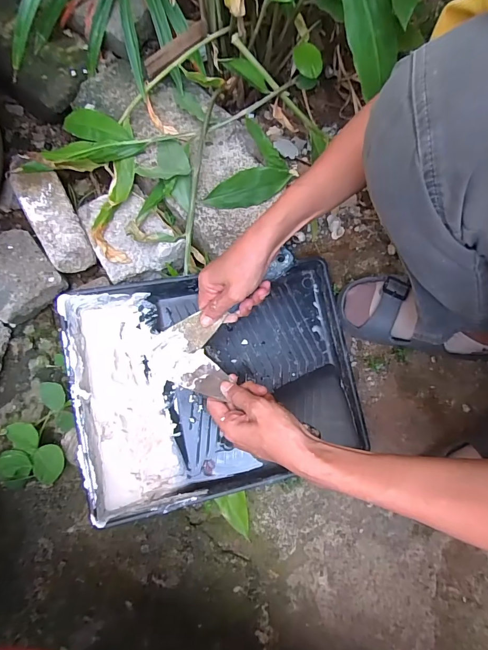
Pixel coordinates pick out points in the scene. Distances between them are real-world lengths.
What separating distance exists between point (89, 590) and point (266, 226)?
49.3cm

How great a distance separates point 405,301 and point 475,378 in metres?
0.17

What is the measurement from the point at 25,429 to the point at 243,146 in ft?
1.61

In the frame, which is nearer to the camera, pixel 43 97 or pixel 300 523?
pixel 300 523

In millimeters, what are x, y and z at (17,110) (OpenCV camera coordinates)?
(-399, -377, 656)

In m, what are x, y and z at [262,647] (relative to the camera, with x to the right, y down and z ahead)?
(0.023, 0.396, 0.441)

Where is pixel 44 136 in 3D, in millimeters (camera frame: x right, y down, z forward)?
(-345, -326, 645)

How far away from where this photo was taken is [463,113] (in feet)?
0.63

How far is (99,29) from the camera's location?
0.55 m

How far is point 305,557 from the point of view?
48.1 cm

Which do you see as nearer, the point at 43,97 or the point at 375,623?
the point at 375,623

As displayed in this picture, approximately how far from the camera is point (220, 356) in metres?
0.51

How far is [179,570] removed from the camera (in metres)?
0.46

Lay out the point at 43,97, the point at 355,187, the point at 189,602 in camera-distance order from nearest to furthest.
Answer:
the point at 355,187 < the point at 189,602 < the point at 43,97

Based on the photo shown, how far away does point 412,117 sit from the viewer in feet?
0.68

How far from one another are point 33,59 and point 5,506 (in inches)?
26.39

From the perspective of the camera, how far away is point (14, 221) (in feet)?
1.98

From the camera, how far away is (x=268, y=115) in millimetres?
638

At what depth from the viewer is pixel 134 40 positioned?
51.7cm

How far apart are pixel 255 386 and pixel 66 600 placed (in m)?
0.37

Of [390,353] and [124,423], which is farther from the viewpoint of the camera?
[390,353]

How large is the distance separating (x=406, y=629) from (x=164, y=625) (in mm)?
304

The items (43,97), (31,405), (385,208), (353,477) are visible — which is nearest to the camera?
(385,208)
